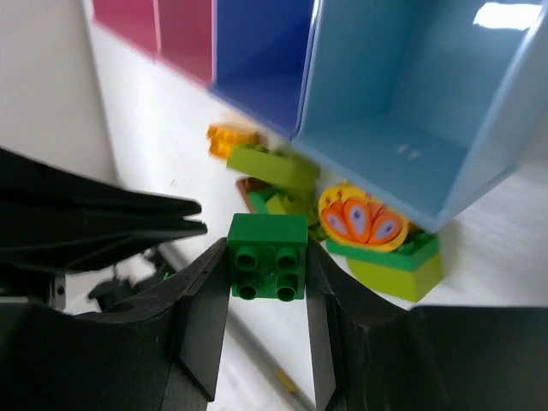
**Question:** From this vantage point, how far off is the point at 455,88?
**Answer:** 6.4in

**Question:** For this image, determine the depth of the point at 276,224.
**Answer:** 5.4in

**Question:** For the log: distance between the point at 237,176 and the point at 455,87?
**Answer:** 9.1in

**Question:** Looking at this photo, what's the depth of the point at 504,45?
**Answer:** 5.6in

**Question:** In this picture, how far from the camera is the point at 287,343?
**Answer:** 14.9in

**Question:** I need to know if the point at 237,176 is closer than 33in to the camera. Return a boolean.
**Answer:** True

